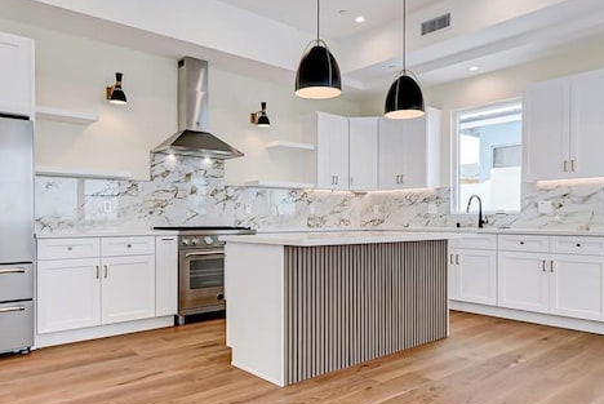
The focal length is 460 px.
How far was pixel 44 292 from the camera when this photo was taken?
369 cm

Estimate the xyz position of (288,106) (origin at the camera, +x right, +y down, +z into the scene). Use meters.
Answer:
(-0.20, -1.31, 6.40)

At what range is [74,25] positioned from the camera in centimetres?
422

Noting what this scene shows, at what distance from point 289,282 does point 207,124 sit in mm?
2852

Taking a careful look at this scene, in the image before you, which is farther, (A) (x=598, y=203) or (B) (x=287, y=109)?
(B) (x=287, y=109)

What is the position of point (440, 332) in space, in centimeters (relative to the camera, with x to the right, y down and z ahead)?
(124, 118, 416)

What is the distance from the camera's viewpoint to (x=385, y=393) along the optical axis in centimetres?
281

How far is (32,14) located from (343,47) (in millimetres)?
3489

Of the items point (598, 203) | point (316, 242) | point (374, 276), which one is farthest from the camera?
point (598, 203)

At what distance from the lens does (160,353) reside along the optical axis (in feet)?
11.8

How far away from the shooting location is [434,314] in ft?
13.4

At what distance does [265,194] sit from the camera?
604 cm

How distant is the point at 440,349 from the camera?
3.82 meters

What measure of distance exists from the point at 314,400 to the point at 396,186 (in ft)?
13.9

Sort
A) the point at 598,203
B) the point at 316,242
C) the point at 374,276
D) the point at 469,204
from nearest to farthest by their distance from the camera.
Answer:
the point at 316,242
the point at 374,276
the point at 598,203
the point at 469,204

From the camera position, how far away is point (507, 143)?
19.3 feet

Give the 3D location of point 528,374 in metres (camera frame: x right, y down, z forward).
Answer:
(1.57, 1.21, 3.23)

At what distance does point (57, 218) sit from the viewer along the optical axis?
4355 millimetres

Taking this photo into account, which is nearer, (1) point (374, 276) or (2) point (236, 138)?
(1) point (374, 276)

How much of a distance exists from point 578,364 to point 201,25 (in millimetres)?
4498

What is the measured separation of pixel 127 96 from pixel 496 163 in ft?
14.8

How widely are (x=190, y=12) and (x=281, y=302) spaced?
10.6ft
